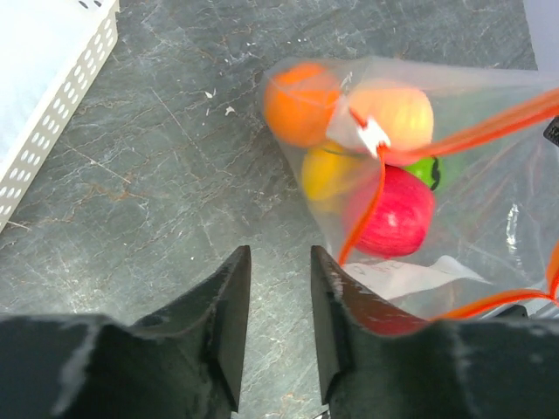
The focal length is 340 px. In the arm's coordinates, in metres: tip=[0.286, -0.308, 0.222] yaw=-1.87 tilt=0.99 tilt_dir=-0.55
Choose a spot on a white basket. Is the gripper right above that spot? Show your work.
White basket: pixel (33, 120)
Going straight down, the gripper lands at: (208, 240)
Error right in the image ≈ -0.128 m
Error up in the image ≈ 0.082 m
Image right, in the arm's axes = (cos(yaw), sin(yaw)) = (cos(-1.87), sin(-1.87)) = (-0.295, -0.956)
Image up, in the arm's axes = (-sin(yaw), cos(yaw)) = (0.956, -0.295)
Move = error right × image right + error up × image up = -0.128 × (-0.295, -0.956) + 0.082 × (0.956, -0.295) = (0.116, 0.098) m
New position = tip + move = (0.286, -0.308) + (0.116, 0.098) = (0.402, -0.210) m
Length of the move = √(0.116² + 0.098²) = 0.152 m
Lined up (within 0.02 m)? 0.152 ≥ 0.02, so no
